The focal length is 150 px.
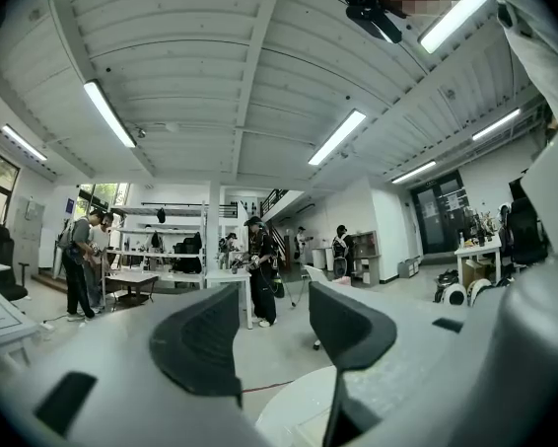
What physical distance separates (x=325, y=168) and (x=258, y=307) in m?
3.186

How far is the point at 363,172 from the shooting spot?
12.039 ft

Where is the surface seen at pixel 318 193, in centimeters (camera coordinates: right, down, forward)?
(133.6, -97.9, 480.9)

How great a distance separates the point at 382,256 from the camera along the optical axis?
10.689ft

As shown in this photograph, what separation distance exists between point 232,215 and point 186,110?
587.1cm

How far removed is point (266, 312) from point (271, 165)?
9.437ft

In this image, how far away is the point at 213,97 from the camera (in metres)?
1.433

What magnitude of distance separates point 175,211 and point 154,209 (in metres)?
0.444

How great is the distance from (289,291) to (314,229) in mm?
2751

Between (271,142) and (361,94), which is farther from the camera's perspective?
(271,142)

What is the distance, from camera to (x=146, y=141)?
6.199 ft

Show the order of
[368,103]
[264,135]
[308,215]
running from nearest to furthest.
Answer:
[368,103], [264,135], [308,215]

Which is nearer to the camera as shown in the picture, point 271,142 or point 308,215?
point 271,142

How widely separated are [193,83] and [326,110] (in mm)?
1833

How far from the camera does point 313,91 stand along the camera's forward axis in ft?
4.863

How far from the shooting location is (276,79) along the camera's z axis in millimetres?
1311

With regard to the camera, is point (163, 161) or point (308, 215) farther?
point (308, 215)

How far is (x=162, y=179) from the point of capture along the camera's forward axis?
2.832 m

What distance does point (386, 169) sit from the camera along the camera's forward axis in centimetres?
350.0

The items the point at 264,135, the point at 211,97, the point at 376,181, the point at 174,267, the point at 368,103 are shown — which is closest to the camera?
the point at 211,97

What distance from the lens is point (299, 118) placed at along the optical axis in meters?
1.951

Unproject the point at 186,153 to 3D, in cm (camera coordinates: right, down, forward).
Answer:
(-181.2, -135.5, 244.4)

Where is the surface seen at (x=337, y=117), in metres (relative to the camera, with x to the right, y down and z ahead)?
(0.931, -1.636, 1.919)
